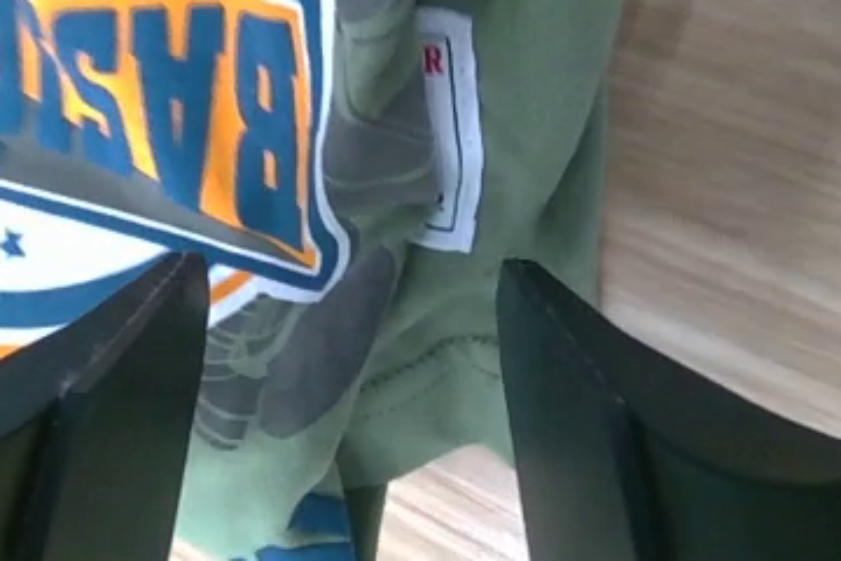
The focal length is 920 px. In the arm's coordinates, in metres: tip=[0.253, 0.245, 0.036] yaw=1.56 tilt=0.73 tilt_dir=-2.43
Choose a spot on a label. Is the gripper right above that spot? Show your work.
Label: at (449, 75)
Where the gripper would land: (346, 277)
Offset right in the picture ~ 0.014 m
Offset up in the picture ~ 0.034 m
Picture right, in the arm's axes = (cos(yaw), sin(yaw)) = (cos(1.56), sin(1.56)) = (0.011, 1.000)
Picture up, in the arm's axes = (-sin(yaw), cos(yaw)) = (-1.000, 0.011)
Move = offset right * picture right + offset up * picture up = 0.014 * (0.011, 1.000) + 0.034 * (-1.000, 0.011) = (-0.034, 0.014) m
Goal = tip + move = (0.253, 0.245) + (-0.034, 0.014) = (0.219, 0.259) m
Length of the move = sqrt((-0.034)**2 + 0.014**2) = 0.037 m
Lined up (within 0.02 m)? 0.037 >= 0.02, so no
